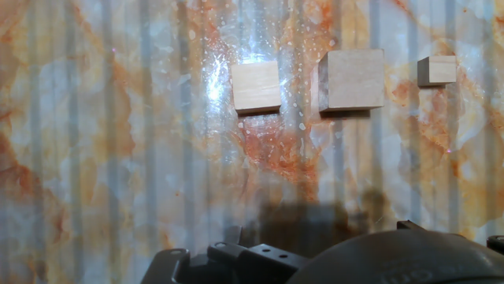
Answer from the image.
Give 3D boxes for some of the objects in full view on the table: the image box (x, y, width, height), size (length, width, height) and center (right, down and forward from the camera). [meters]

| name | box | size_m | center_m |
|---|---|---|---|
| wooden cube | [313, 49, 71, 62] | [0.064, 0.060, 0.061] | [0.102, -0.064, 0.394] |
| wooden cube | [417, 56, 40, 31] | [0.031, 0.031, 0.030] | [0.210, -0.079, 0.407] |

